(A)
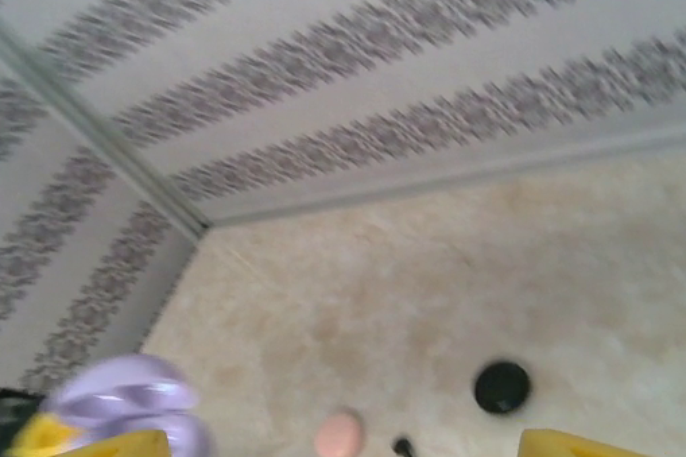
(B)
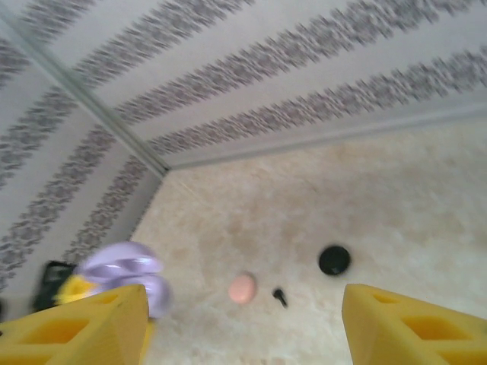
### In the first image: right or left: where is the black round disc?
right

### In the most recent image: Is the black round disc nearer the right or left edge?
right

